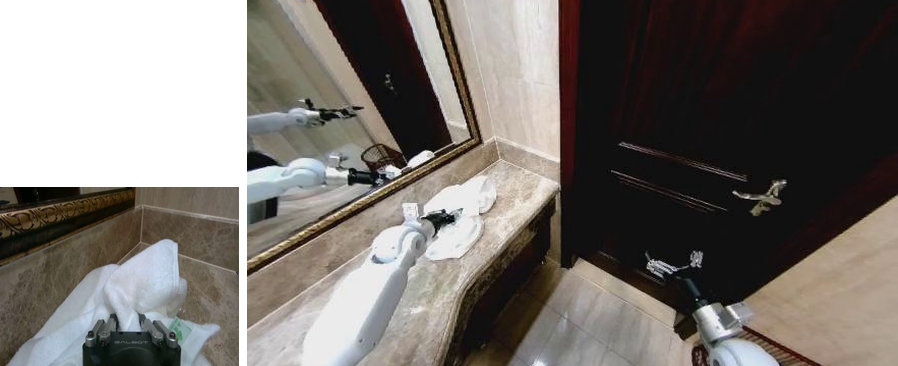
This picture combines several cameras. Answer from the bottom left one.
depth margin pixel 104,207 over pixel 58,219 (millimeters):
90
estimated depth of pixel 88,254 (millimeters):
302
depth of pixel 196,204 (millimeters):
418
depth gap pixel 221,303 vs pixel 19,228 (millimeters):
151
pixel 48,283 distance from viewpoint (millimeters):
227
